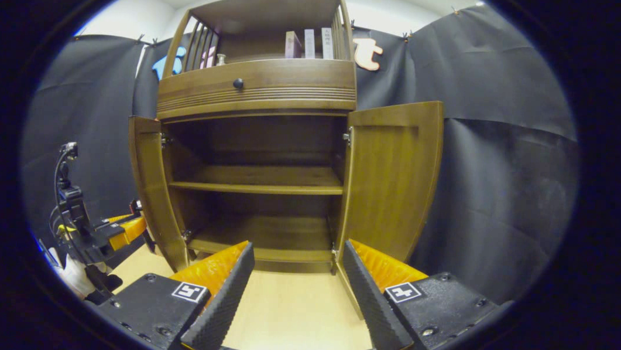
distance from camera to the surface at (373, 216)? Roughly is fine. Use a full sentence.
From the viewpoint of this photo, the surface at (373, 216) is 333 millimeters away.
What distance is the wooden shoe cabinet seen at (256, 82) from the camera at? Roughly is fine. Use a full sentence.
The distance between the lens and the wooden shoe cabinet seen at (256, 82) is 385 millimeters.
Is the inner shelf seen at (261, 182) in excess of 250 millimeters from the lens? Yes or no?
Yes.
Between the inner shelf seen at (261, 182) and the surface at (323, 85), how far is it? Roughly is fine. Use a full sentence.
The inner shelf seen at (261, 182) lies at a distance from the surface at (323, 85) of about 348 millimeters.
Give me the direct distance from the surface at (189, 139) to the wooden shoe cabinet seen at (256, 82). Roughly is fine. Use a full sentence.
Between the surface at (189, 139) and the wooden shoe cabinet seen at (256, 82), the distance is 376 millimeters.
From this vantage point, how far off is the surface at (371, 179)? Roughly is fine. Use a full sentence.
Looking through the camera, the surface at (371, 179) is about 343 millimeters away.
What distance is the surface at (406, 112) from the camera at? Roughly is fine. Use a full sentence.
The estimated depth of the surface at (406, 112) from the camera is 217 millimeters.
